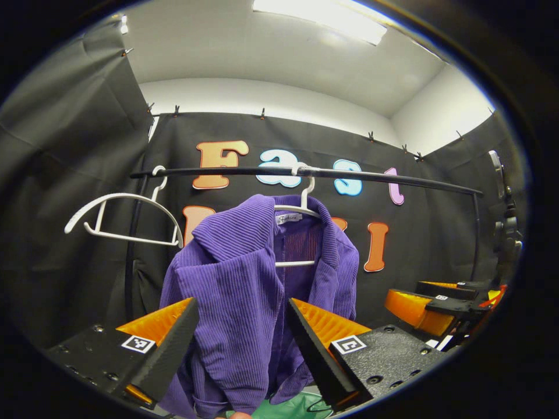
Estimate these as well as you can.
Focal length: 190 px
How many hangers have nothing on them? One
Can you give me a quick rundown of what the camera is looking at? A purple ribbed jacket hangs on a white hanger from a black rail, with another white hanger to its left. Behind it is a black curtain with colourful letters on it, and orange-and-black gripper fingers are in the foreground.
Compare the depth of the spot at pixel (344, 119) and the purple ribbed jacket near (246, 279). Which is farther? the spot at pixel (344, 119)
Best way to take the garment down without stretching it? Lift it by the hanger
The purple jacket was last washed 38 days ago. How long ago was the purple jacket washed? It was last washed 38 days ago.
Tell me how far it is between the purple ribbed jacket near (246, 279) and the black rail near (316, 173). 23 centimetres
Checking: how far is the black rail near (316, 173) from my camera right now? 32 centimetres
